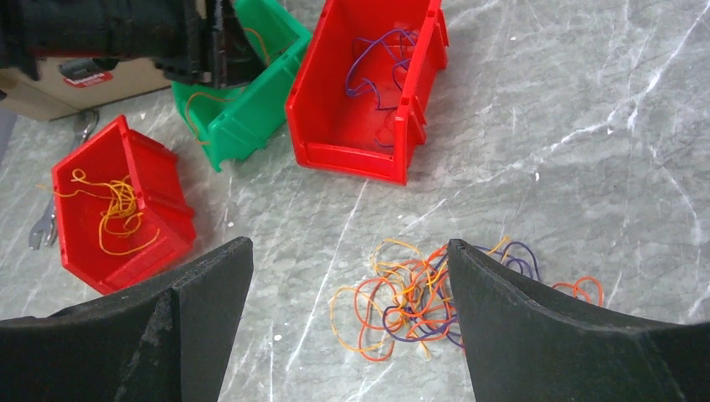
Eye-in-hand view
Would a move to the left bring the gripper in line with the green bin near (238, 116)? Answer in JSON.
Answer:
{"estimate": true}
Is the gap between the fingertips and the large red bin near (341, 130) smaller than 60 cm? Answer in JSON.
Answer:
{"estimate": true}
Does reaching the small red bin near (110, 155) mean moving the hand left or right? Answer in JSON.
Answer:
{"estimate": "left"}
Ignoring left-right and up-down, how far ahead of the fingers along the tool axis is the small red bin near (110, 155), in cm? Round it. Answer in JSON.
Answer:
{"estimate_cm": 25}
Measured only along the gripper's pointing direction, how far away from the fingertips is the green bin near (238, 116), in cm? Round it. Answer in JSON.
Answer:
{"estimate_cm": 23}
